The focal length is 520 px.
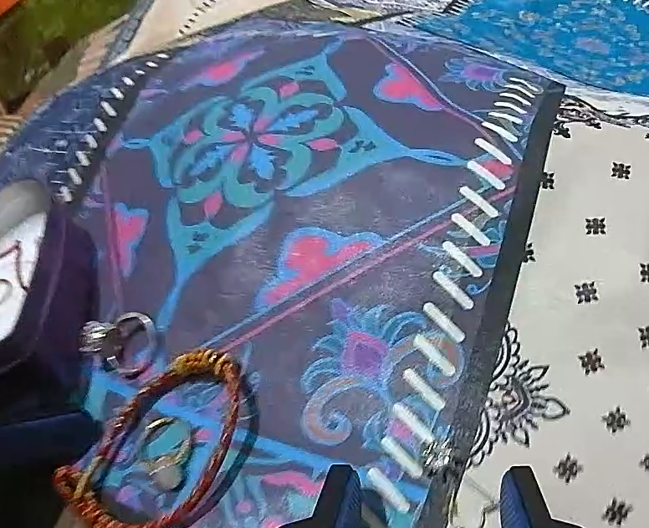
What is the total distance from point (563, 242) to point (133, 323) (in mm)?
147

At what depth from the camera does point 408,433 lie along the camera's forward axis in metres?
0.133

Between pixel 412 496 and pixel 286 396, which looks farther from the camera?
pixel 286 396

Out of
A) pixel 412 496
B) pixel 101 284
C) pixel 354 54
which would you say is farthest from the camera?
pixel 354 54

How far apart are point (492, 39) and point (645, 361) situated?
29.8 centimetres

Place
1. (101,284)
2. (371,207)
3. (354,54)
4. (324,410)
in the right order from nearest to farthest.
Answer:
(324,410)
(371,207)
(101,284)
(354,54)

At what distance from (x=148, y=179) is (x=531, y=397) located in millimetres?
174

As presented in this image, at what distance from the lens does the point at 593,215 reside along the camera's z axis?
0.471 feet

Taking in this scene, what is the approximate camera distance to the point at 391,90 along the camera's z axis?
0.661 feet

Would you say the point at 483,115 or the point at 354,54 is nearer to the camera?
the point at 483,115

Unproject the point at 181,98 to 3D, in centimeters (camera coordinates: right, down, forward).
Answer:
(-7.1, -8.1, 23.6)

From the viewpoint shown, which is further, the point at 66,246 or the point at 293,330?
the point at 66,246

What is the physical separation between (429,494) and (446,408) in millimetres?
24

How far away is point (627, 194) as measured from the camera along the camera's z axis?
0.466 feet

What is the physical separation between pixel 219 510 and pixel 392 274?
0.085 meters

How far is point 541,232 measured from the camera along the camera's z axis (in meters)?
0.147

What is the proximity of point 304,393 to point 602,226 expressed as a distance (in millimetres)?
103

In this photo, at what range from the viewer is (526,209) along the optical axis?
151 mm

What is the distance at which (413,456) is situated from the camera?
0.129 metres

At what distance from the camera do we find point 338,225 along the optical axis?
0.547 feet

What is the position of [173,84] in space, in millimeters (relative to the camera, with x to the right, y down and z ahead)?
(-80, -93, 248)

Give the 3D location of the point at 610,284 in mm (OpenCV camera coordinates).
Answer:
(81, 4, 132)

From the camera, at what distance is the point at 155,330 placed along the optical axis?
0.173m
